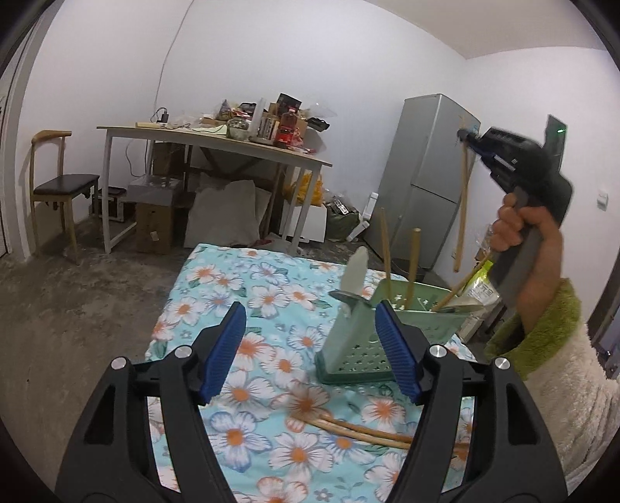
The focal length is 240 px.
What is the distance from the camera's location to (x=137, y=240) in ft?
3.73

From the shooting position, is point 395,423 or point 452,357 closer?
point 452,357

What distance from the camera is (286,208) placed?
1.86 m

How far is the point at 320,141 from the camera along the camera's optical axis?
2.15m

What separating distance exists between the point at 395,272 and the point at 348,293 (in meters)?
1.48

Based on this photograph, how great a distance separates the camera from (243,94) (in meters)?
1.86

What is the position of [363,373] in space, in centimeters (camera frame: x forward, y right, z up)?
(28.6, 7.1, -17.4)

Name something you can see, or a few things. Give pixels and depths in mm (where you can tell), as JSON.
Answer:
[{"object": "green perforated plastic utensil basket", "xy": [423, 310]}, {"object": "floral-cloth tabletop", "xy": [217, 286], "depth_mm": 386}]

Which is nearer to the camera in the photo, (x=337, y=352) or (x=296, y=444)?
(x=296, y=444)

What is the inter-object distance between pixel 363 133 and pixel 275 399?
2408 millimetres

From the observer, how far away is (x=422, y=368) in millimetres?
71

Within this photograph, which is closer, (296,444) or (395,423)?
(296,444)

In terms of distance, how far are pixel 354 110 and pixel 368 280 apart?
2098 mm

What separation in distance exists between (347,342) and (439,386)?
20.2cm

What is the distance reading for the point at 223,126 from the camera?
1.47 meters

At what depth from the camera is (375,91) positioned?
198.5 cm

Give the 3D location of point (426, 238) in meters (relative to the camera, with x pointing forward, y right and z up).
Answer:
(2.074, 1.095, 0.072)

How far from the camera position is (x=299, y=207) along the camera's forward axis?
75.95 inches
